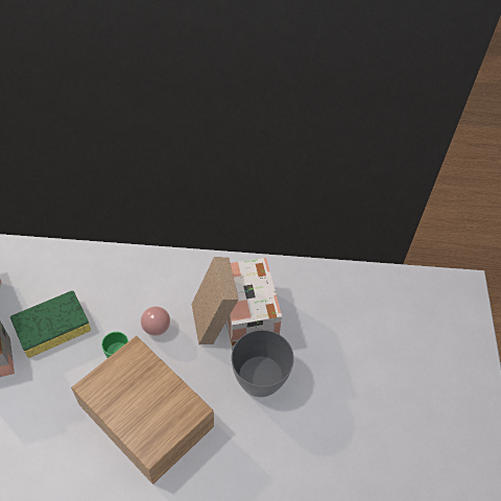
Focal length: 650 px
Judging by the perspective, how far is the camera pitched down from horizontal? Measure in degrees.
54

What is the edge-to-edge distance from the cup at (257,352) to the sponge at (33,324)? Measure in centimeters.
20.2

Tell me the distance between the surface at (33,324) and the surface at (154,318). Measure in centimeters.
15.9

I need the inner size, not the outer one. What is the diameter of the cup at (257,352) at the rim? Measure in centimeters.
7.7

